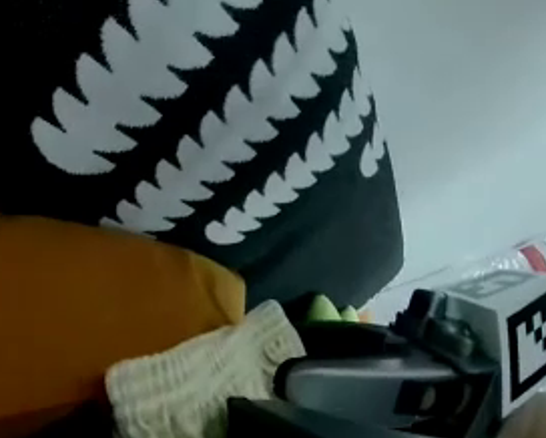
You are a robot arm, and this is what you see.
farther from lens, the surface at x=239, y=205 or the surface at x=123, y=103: the surface at x=239, y=205
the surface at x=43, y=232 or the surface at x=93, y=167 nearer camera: the surface at x=43, y=232
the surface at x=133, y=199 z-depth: 6.3 in
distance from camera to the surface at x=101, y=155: 5.1 in
